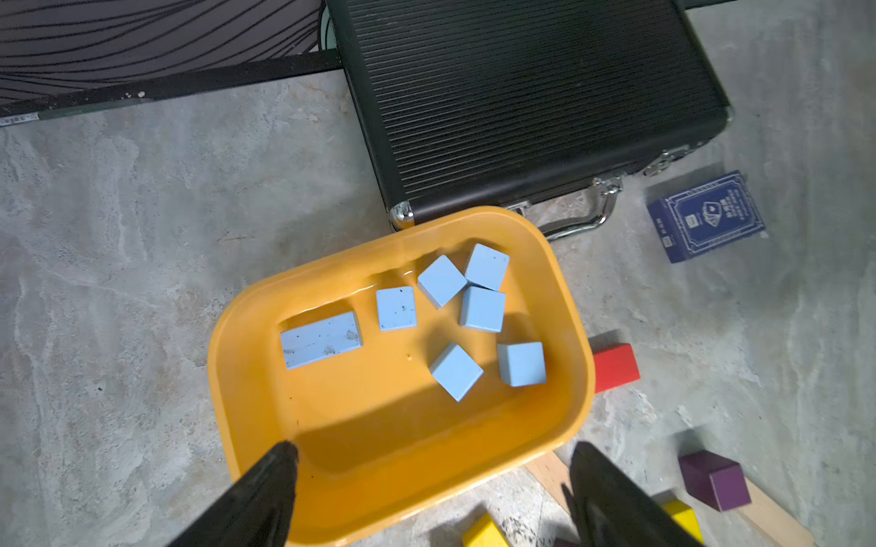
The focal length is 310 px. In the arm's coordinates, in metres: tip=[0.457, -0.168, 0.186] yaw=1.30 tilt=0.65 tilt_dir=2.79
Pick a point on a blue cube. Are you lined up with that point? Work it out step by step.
Blue cube: pixel (442, 281)
Spot straight below the gripper: (420, 379)
Error right in the picture: about 0.017 m
Error up in the picture: about 0.074 m
Picture right, in the arm's axes = (cos(yaw), sin(yaw)) = (cos(1.30), sin(1.30)) = (0.267, 0.964)
Picture up, in the arm's axes = (-sin(yaw), cos(yaw)) = (-0.964, 0.267)
Move = error right * picture right + error up * picture up = 0.017 * (0.267, 0.964) + 0.074 * (-0.964, 0.267) = (-0.067, 0.036) m
Goal = tip + move = (0.457, -0.168) + (-0.067, 0.036) = (0.390, -0.132) m
Length of the move = sqrt((-0.067)^2 + 0.036^2) = 0.076 m
Lined up (within 0.02 m)? 0.076 >= 0.02, so no
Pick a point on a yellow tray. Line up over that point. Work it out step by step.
Yellow tray: pixel (397, 447)
Spot straight below the gripper: (420, 379)
Error right in the picture: about -0.019 m
Error up in the picture: about -0.051 m
Picture right, in the arm's axes = (cos(yaw), sin(yaw)) = (cos(1.30), sin(1.30)) = (0.267, 0.964)
Picture up, in the arm's axes = (-sin(yaw), cos(yaw)) = (-0.964, 0.267)
Move = error right * picture right + error up * picture up = -0.019 * (0.267, 0.964) + (-0.051) * (-0.964, 0.267) = (0.044, -0.032) m
Goal = tip + move = (0.457, -0.168) + (0.044, -0.032) = (0.501, -0.200) m
Length of the move = sqrt(0.044^2 + (-0.032)^2) = 0.054 m
Lined up already (within 0.02 m)? 0.054 >= 0.02, so no
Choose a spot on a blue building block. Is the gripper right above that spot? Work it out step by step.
Blue building block: pixel (521, 358)
Spot straight below the gripper: (420, 379)
Error right in the picture: about 0.080 m
Error up in the picture: about 0.017 m
Picture right, in the arm's axes = (cos(yaw), sin(yaw)) = (cos(1.30), sin(1.30)) = (0.267, 0.964)
Picture up, in the arm's axes = (-sin(yaw), cos(yaw)) = (-0.964, 0.267)
Move = error right * picture right + error up * picture up = 0.080 * (0.267, 0.964) + 0.017 * (-0.964, 0.267) = (0.005, 0.082) m
Goal = tip + move = (0.457, -0.168) + (0.005, 0.082) = (0.462, -0.086) m
Length of the move = sqrt(0.005^2 + 0.082^2) = 0.082 m
Lined up (within 0.02 m)? 0.082 >= 0.02, so no
